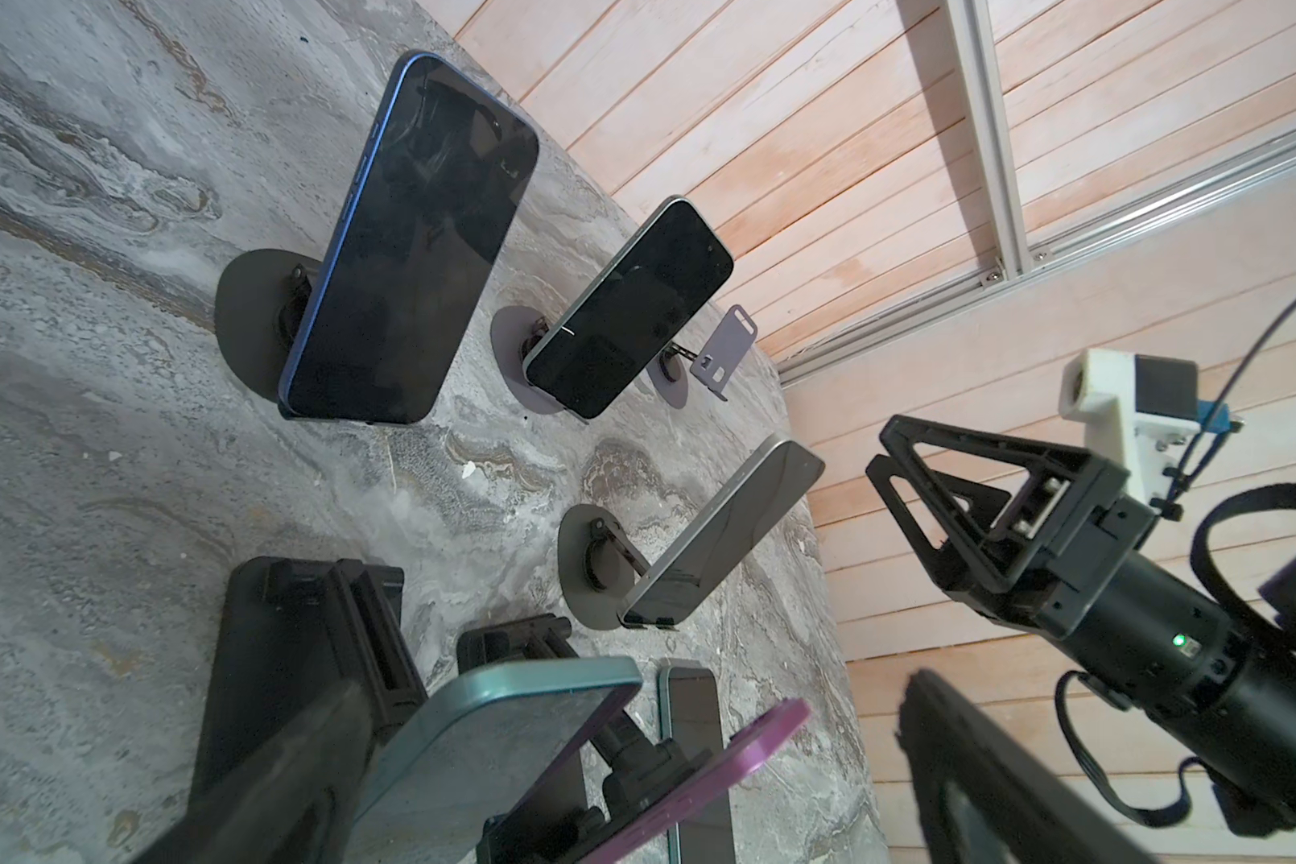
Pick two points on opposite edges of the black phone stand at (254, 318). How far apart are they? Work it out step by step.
True size ≈ 6.6 cm
Edge pixels: (236, 376), (277, 249)
Size in pixels = √((277 − 236)² + (376 − 249)²) = 133 px
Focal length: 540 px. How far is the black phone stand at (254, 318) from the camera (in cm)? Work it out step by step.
Distance from the camera = focal length × true size ÷ size in pixels = 540 × 6.6 ÷ 133 = 26.8 cm
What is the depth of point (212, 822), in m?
0.064
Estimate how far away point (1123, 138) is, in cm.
63.5
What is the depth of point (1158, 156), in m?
0.659
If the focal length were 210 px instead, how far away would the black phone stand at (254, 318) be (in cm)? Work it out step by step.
Distance from the camera = focal length × true size ÷ size in pixels = 210 × 6.6 ÷ 133 = 10.4 cm
